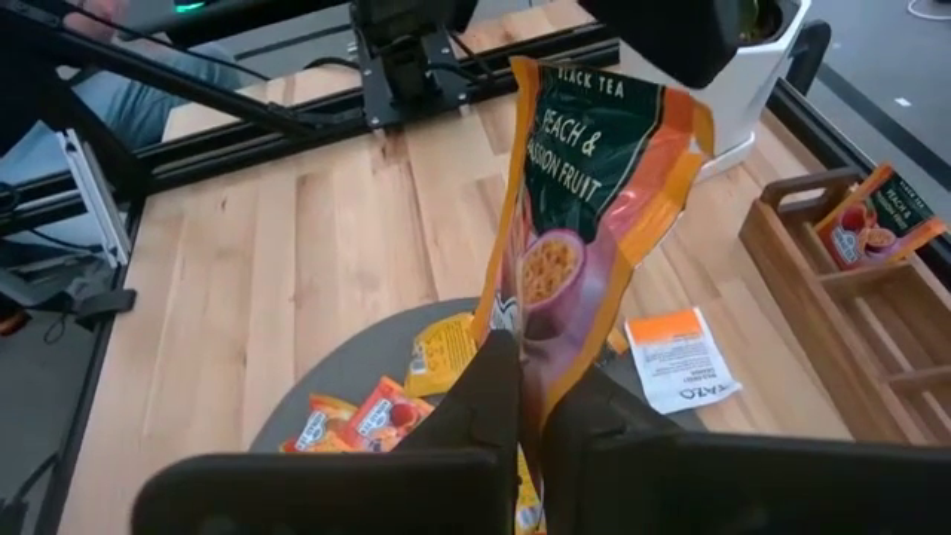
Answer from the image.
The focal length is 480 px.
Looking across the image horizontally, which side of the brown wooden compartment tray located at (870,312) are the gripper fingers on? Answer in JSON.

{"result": "left"}

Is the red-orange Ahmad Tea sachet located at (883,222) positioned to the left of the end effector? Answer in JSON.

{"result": false}

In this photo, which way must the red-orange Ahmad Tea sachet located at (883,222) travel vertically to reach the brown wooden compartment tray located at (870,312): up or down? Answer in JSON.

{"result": "down"}

